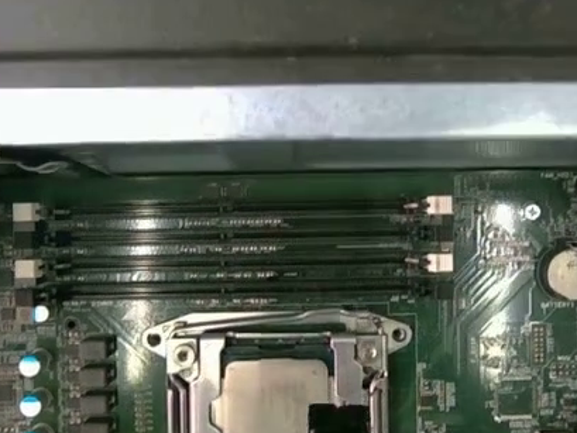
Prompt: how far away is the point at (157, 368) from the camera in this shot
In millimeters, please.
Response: 215 mm

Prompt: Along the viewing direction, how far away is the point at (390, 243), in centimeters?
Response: 21.2 cm

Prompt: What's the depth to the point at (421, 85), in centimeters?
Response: 6.6 cm

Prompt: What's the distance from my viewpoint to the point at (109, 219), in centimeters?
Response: 21.5 cm

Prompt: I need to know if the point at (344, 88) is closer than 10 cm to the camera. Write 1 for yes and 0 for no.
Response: 1

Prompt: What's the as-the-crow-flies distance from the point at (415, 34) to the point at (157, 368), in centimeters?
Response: 18.2 cm

